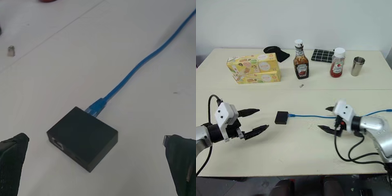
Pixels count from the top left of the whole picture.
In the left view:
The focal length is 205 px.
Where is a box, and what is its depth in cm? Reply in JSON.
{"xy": [83, 137], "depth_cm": 19.3}
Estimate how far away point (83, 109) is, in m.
0.24
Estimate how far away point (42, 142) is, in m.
0.22
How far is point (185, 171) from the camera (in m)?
0.08
